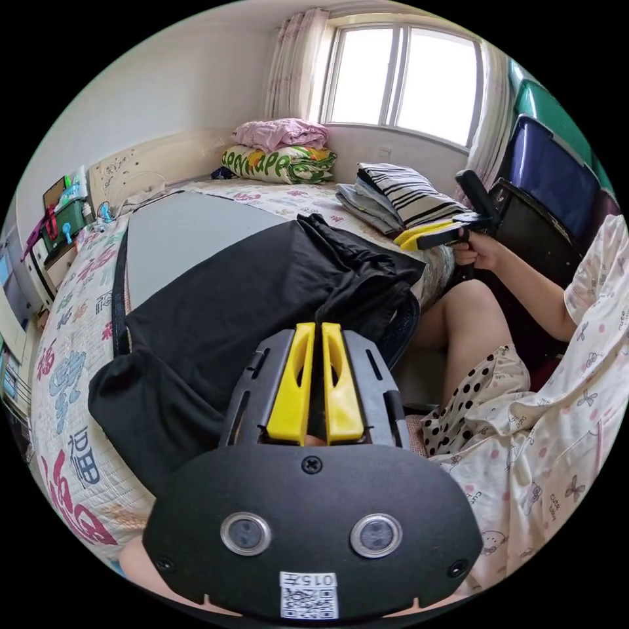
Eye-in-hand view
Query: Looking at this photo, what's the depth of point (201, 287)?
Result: 12.0 inches
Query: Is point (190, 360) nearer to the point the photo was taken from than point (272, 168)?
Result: yes
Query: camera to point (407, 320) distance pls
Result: 13.7 inches
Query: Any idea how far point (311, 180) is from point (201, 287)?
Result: 60.8 inches
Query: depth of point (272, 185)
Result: 45.2 inches
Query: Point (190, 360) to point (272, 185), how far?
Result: 56.3 inches
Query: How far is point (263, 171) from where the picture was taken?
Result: 46.6 inches
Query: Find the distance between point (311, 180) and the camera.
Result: 52.2 inches
